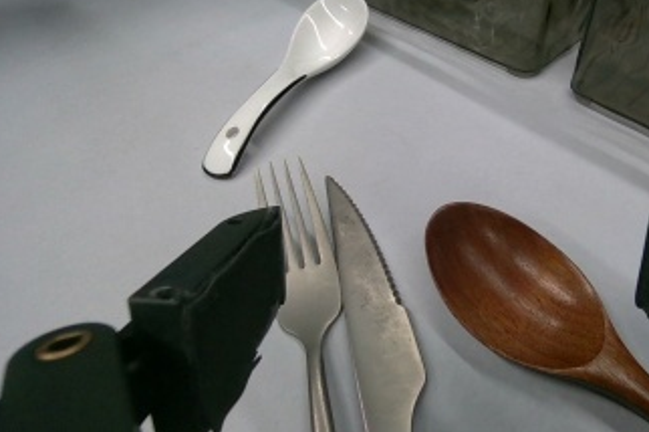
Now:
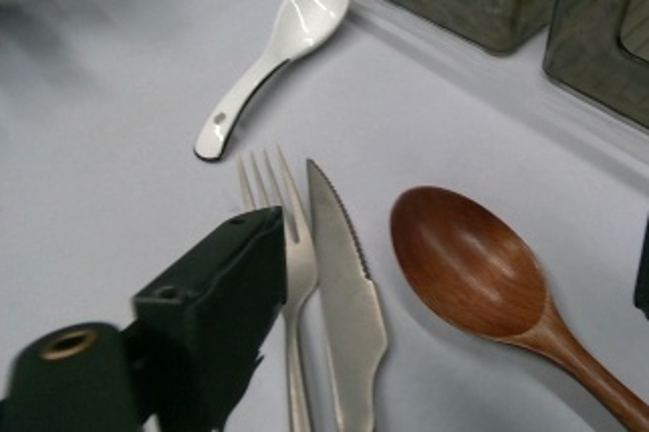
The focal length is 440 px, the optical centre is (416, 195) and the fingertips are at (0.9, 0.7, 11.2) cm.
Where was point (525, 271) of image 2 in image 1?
[576, 295]
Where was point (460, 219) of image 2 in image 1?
[502, 238]
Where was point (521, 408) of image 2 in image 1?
out of view
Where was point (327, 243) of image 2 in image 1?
[352, 265]
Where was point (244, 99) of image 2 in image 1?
[259, 114]
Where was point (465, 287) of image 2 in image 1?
[510, 312]
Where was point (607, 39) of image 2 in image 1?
[645, 53]
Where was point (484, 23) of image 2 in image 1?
[509, 43]
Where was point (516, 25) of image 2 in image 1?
[542, 46]
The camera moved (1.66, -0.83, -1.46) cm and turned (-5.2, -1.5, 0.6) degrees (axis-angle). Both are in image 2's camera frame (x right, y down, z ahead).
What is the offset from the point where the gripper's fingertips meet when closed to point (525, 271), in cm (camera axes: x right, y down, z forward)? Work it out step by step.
Same point in image 1: (576, 295)
Lens distortion: small
Without the rotation = (576, 295) rotated by (5.2, 1.5, -0.6) degrees = (587, 253)
Disparity in x = 587 − 525 = 62 px
Pixels from centre = 587 − 416 = 171 px
Depth = (focal length × move right − pixels from centre × move ahead) ÷ disparity = (440 × 1.66 − 171 × (-1.46)) ÷ 62 = (730.4 − (-249.66)) ÷ 62 = 980.06 ÷ 62 = 15.8 cm
Right of the camera = (x − centre x) × depth ÷ focal length = (525 − 416) × 15.8 ÷ 440 = 3.9 cm
Down from the camera = (y − centre y) × depth ÷ focal length = (271 − 195) × 15.8 ÷ 440 = 2.7 cm
Offset = (right, down, depth) − fingertips = (3.9, 2.7, 15.8) − (0.9, 0.7, 11.2) = (3.0, 2.0, 4.6) cm
Would the fingertips close on that exact spot? no
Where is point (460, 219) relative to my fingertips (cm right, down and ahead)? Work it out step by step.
Same point in image 1: (502, 238)
Lens distortion: small
Without the rotation = (502, 238) rotated by (5.2, 1.5, -0.6) degrees = (514, 197)
Disparity in x = 514 − 460 = 54 px
Pixels from centre = 514 − 416 = 98 px
Depth = (focal length × move right − pixels from centre × move ahead) ÷ disparity = (440 × 1.66 − 98 × (-1.46)) ÷ 54 = (730.4 − (-143.08)) ÷ 54 = 873.48 ÷ 54 = 16.2 cm
Right of the camera = (x − centre x) × depth ÷ focal length = (460 − 416) × 16.2 ÷ 440 = 1.6 cm
Down from the camera = (y − centre y) × depth ÷ focal length = (219 − 195) × 16.2 ÷ 440 = 0.9 cm
Offset = (right, down, depth) − fingertips = (1.6, 0.9, 16.2) − (0.9, 0.7, 11.2) = (0.7, 0.2, 5.0) cm
Would the fingertips close on that exact spot? no
